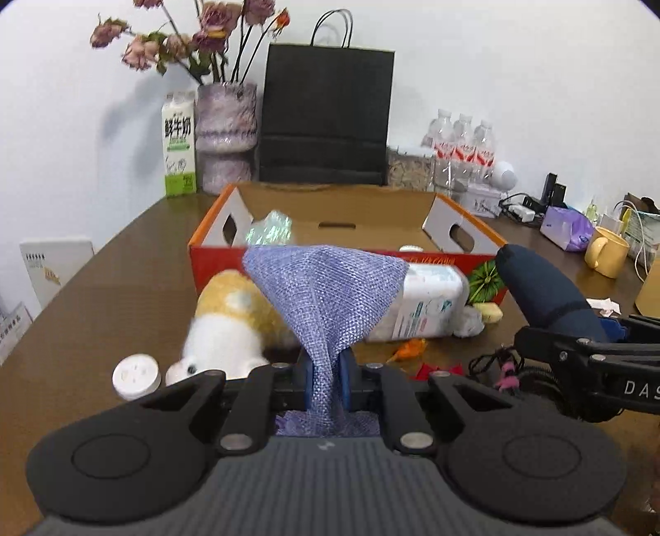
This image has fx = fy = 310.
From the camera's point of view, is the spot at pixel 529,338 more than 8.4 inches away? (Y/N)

N

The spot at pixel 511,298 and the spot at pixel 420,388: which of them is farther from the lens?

the spot at pixel 511,298

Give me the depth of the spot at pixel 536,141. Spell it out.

twenty-seven inches

